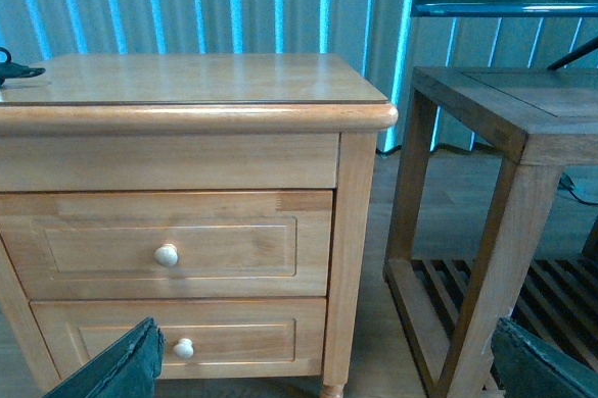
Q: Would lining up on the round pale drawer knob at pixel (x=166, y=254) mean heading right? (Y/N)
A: N
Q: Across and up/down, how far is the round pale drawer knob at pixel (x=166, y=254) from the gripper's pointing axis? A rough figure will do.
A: 14 centimetres left, then 17 centimetres down
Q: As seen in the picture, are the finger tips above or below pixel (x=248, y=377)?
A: Above
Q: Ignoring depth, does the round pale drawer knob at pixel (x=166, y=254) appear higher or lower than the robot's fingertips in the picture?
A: Higher
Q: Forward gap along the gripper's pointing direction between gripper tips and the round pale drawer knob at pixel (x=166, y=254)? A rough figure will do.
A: Roughly 30 centimetres
